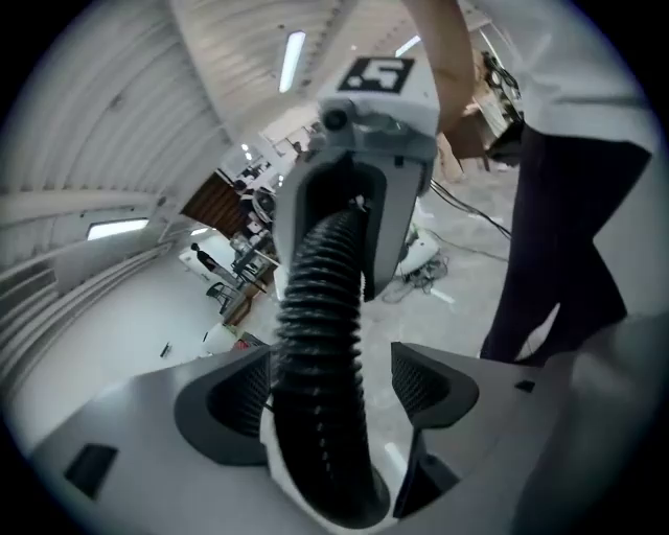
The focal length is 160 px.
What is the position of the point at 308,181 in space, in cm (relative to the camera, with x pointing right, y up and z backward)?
(-2.0, 7.3, -11.9)

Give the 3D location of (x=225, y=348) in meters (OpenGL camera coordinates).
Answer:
(-2.107, -1.523, -2.540)

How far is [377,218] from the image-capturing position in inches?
3.99

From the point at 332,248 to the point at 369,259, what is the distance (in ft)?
0.08

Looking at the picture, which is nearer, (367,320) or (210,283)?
(367,320)

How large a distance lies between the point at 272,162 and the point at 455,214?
3559mm

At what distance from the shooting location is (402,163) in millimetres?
105

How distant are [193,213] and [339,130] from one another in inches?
186.90

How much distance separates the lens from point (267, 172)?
3.37 meters

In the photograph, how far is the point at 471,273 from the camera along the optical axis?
36.20 inches

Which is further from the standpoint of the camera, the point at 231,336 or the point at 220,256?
the point at 220,256

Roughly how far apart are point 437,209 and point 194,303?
507.8 cm

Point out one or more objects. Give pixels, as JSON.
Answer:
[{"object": "hose", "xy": [320, 313]}]

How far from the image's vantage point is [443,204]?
1.61m

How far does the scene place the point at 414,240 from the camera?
1.12m

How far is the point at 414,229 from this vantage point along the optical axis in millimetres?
1304

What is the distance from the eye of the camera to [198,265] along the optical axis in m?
4.21

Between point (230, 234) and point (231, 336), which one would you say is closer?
point (231, 336)
